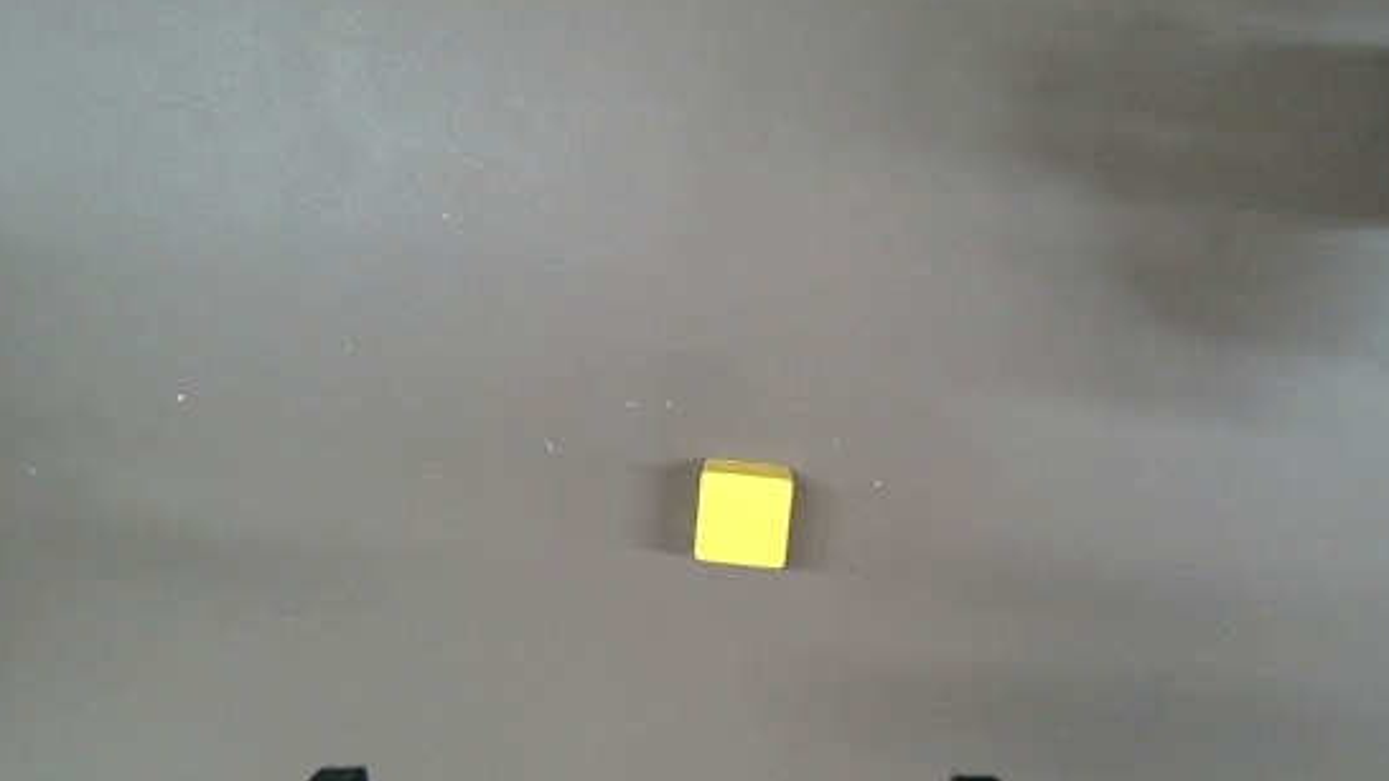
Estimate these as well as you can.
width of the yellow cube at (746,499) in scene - 5.0cm
